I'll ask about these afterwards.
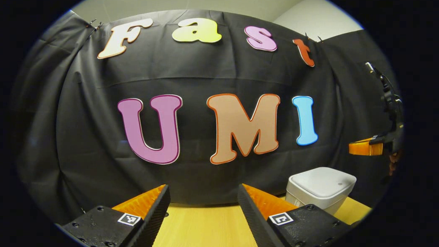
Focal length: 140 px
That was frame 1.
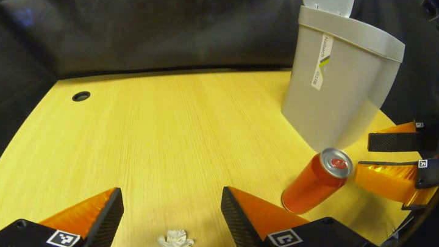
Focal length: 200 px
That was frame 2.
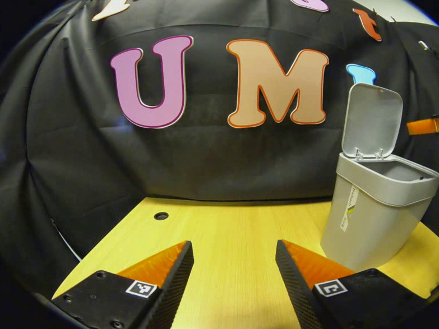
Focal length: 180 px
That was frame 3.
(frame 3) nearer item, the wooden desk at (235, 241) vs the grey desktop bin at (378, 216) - The grey desktop bin
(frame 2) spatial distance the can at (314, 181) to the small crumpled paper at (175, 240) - 17.3 cm
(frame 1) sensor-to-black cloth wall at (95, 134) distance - 41.7 cm
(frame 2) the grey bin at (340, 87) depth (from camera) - 26.5 cm
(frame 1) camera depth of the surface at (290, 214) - 6.2 cm
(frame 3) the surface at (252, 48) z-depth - 39.6 cm
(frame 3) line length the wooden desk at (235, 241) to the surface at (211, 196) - 21.8 cm
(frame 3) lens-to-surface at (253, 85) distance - 44.0 cm
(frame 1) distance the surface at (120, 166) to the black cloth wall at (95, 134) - 21.5 cm
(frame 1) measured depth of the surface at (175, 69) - 48.5 cm
